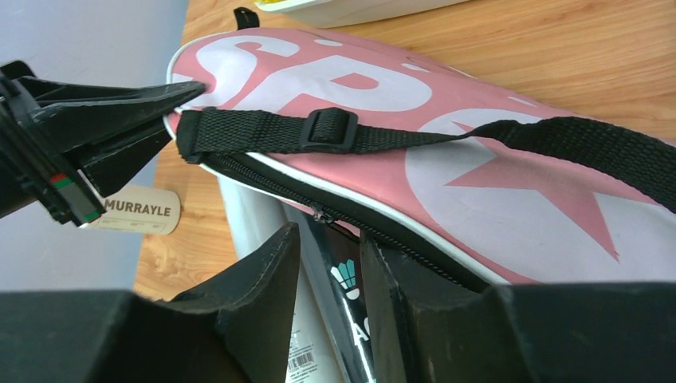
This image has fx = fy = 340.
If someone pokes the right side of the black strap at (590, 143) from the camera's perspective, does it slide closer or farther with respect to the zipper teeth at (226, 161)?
Closer.
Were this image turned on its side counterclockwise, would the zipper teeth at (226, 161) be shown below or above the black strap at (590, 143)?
Below.
